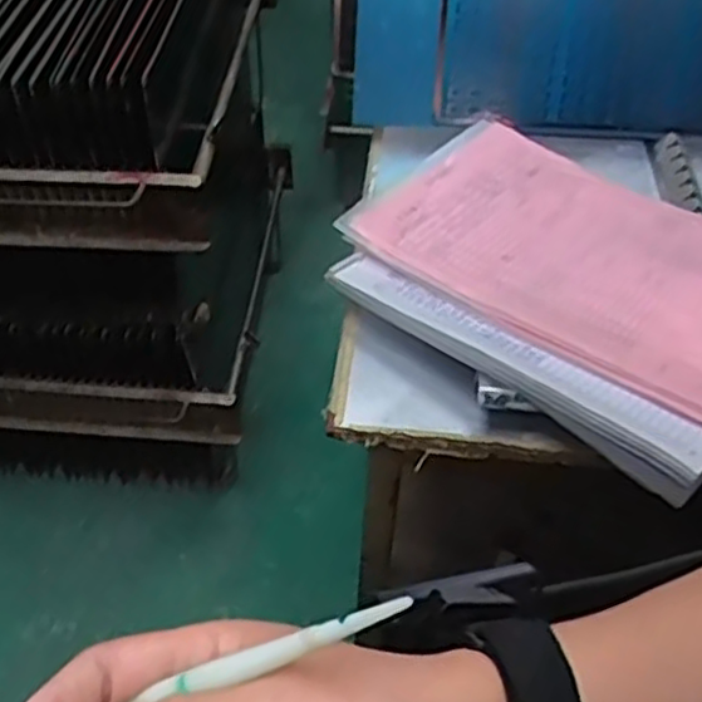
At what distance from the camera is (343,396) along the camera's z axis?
586mm

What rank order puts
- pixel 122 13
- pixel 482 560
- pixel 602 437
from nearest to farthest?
pixel 602 437 < pixel 122 13 < pixel 482 560

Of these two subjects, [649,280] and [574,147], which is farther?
[574,147]

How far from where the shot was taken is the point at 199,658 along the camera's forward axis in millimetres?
263

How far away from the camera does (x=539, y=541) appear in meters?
0.940

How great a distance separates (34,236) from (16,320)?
154 mm

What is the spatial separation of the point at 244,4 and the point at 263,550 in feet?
2.326

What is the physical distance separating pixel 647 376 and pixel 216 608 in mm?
700

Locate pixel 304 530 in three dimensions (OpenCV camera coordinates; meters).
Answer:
(-0.063, 0.238, 1.099)

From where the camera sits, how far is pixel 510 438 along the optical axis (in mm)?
570

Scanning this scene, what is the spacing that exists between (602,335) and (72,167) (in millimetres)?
478

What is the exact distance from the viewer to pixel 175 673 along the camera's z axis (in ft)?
0.860

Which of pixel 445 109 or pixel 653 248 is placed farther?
pixel 445 109

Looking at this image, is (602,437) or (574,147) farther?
(574,147)

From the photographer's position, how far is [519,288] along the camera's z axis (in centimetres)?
62.0

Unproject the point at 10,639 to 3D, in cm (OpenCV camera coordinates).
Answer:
(-41.8, 35.5, 99.1)

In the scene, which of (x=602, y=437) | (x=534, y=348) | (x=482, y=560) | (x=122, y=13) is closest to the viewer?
(x=602, y=437)

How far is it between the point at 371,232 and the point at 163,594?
0.635 metres

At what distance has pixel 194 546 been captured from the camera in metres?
1.091

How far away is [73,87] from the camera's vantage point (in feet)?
2.265

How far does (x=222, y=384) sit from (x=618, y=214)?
1.630 ft

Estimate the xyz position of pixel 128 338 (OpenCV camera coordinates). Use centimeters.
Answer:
(-25.1, -1.4, 92.3)

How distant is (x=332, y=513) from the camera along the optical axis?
43.42 inches
